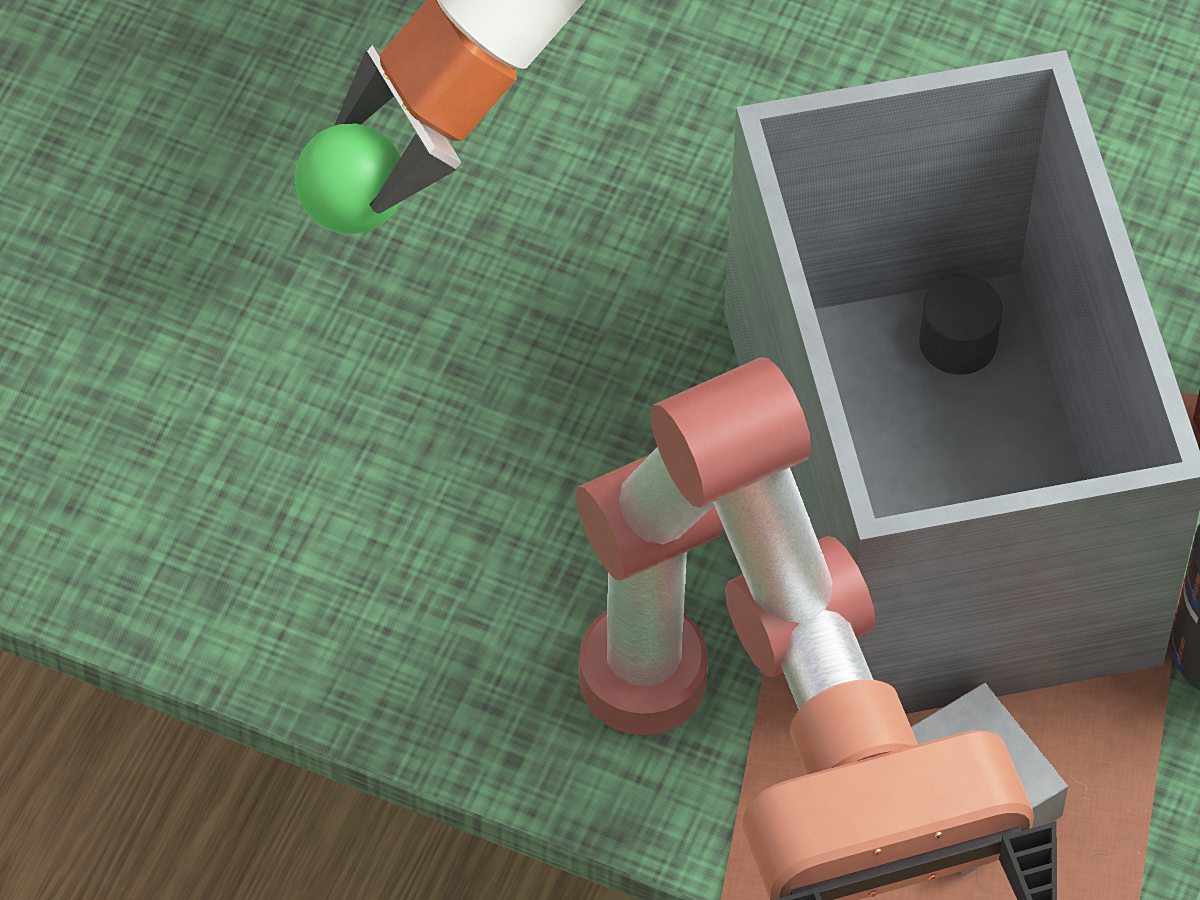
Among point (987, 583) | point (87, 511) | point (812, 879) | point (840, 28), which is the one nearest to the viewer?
point (812, 879)

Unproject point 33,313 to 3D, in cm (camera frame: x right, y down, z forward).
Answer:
(-35.4, -8.5, 289.8)

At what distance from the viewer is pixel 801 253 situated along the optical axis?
111.85 inches

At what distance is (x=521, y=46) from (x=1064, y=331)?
37.8cm

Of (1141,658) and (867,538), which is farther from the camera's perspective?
(1141,658)

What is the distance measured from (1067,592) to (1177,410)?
0.133 metres

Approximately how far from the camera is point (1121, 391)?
2703 millimetres

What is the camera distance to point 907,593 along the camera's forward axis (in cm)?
262.5

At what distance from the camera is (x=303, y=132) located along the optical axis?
2.972 metres

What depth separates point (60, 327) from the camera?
289.3 centimetres

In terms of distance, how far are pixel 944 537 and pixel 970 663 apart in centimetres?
15.8

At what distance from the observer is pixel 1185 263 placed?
115.20 inches

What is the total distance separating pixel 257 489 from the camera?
2.833 meters

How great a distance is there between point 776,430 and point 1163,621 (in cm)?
44.7

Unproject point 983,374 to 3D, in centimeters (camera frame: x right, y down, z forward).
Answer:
(23.8, -4.7, 287.5)

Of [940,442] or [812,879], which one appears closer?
[812,879]

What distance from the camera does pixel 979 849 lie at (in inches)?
97.14
